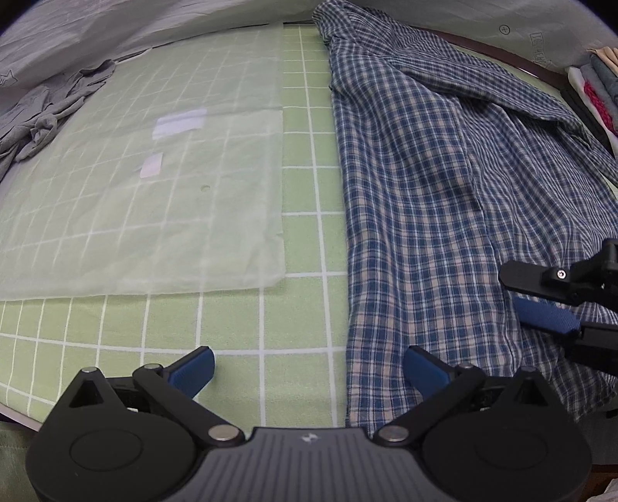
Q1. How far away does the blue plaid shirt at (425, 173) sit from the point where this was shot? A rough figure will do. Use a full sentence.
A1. In camera coordinates, the blue plaid shirt at (425, 173) has a depth of 20 cm.

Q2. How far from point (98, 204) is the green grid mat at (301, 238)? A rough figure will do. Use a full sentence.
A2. The segment joining the green grid mat at (301, 238) and point (98, 204) has a length of 19 cm.

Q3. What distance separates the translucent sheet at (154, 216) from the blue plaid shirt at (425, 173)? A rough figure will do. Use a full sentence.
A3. The Euclidean distance from the translucent sheet at (154, 216) to the blue plaid shirt at (425, 173) measures 21 cm.

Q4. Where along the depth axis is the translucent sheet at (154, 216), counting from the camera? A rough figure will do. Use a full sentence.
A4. Seen from the camera, the translucent sheet at (154, 216) lies at a depth of 19 cm.

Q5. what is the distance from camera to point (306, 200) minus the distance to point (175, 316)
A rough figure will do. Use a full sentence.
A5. The camera's distance to point (306, 200) is greater than its distance to point (175, 316) by 4 cm.

